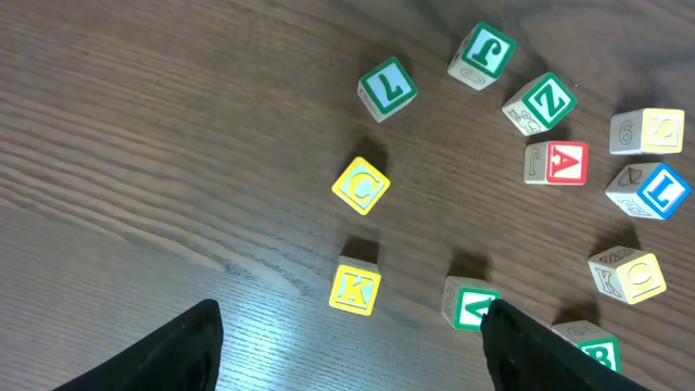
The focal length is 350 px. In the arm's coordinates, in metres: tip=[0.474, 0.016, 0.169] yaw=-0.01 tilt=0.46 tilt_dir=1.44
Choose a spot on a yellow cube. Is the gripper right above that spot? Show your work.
Yellow cube: at (361, 186)
Where the gripper would land: (335, 239)
Error right in the image ≈ 0.017 m
Error up in the image ≈ 0.041 m
Image right, in the arm's axes = (cos(yaw), sin(yaw)) = (cos(-0.01), sin(-0.01)) = (1.000, -0.010)
Image up, in the arm's axes = (-sin(yaw), cos(yaw)) = (0.010, 1.000)
Move = error right * image right + error up * image up = 0.017 * (1.000, -0.010) + 0.041 * (0.010, 1.000) = (0.017, 0.041) m
Target = tip + move = (0.474, 0.016) + (0.017, 0.041) = (0.491, 0.057) m
Length of the move = sqrt(0.017^2 + 0.041^2) = 0.044 m
Lined up (within 0.02 m)? 0.044 >= 0.02, so no
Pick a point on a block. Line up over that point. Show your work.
Block: at (647, 189)
Where the gripper would land: (335, 239)
Error right in the image ≈ 0.220 m
Error up in the image ≈ 0.041 m
Image right, in the arm's axes = (cos(yaw), sin(yaw)) = (cos(-0.01), sin(-0.01)) = (1.000, -0.010)
Image up, in the arm's axes = (-sin(yaw), cos(yaw)) = (0.010, 1.000)
Move = error right * image right + error up * image up = 0.220 * (1.000, -0.010) + 0.041 * (0.010, 1.000) = (0.220, 0.039) m
Target = tip + move = (0.474, 0.016) + (0.220, 0.039) = (0.694, 0.055) m
Length of the move = sqrt(0.220^2 + 0.039^2) = 0.223 m
Already lined up (within 0.02 m)? 0.223 >= 0.02, so no
